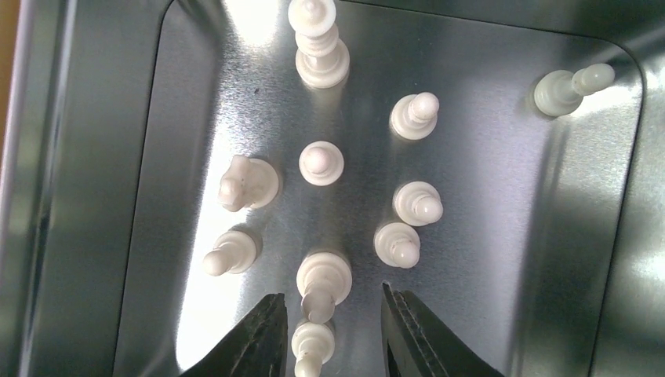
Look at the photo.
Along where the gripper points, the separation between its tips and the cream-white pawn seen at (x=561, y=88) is 4.5 cm.
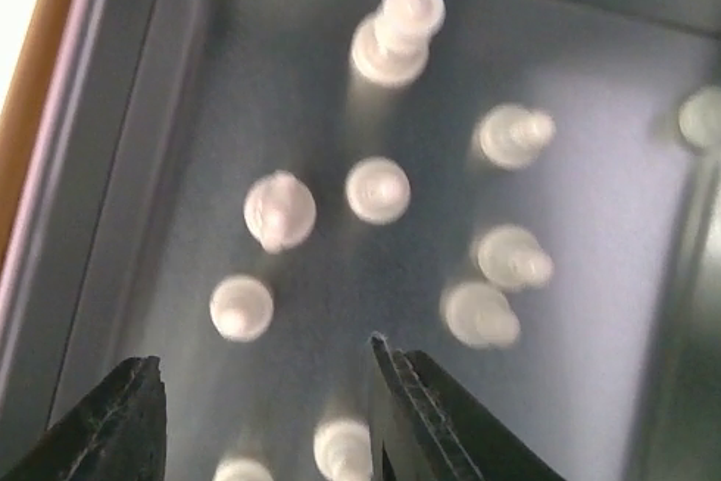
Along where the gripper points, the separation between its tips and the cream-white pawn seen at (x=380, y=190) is 7.1 cm.
